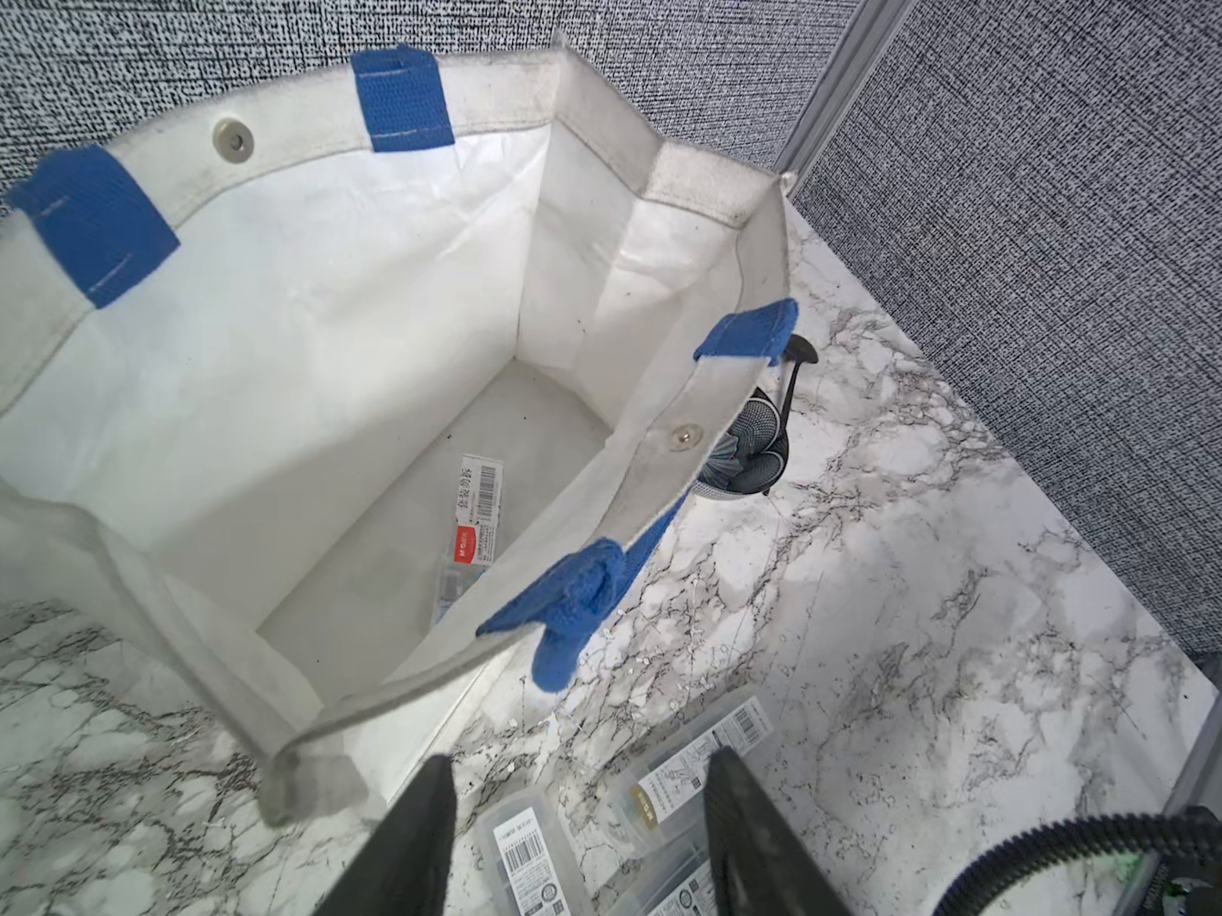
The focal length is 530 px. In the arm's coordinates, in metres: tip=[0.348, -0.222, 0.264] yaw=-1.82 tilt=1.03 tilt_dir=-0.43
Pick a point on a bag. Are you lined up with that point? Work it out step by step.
Bag: at (401, 262)
Where the gripper would land if it went straight down: (455, 798)
Error right in the image ≈ -0.065 m
Error up in the image ≈ 0.238 m
Image right, in the arm's axes = (cos(yaw), sin(yaw)) = (cos(-1.82), sin(-1.82)) = (-0.247, -0.969)
Image up, in the arm's axes = (-sin(yaw), cos(yaw)) = (0.969, -0.247)
Move = error right × image right + error up × image up = -0.065 × (-0.247, -0.969) + 0.238 × (0.969, -0.247) = (0.247, 0.004) m
Target = tip + move = (0.348, -0.222) + (0.247, 0.004) = (0.595, -0.218) m
Length of the move = √(0.247² + 0.004²) = 0.247 m
Lined up (within 0.02 m)? 0.247 ≥ 0.02, so no
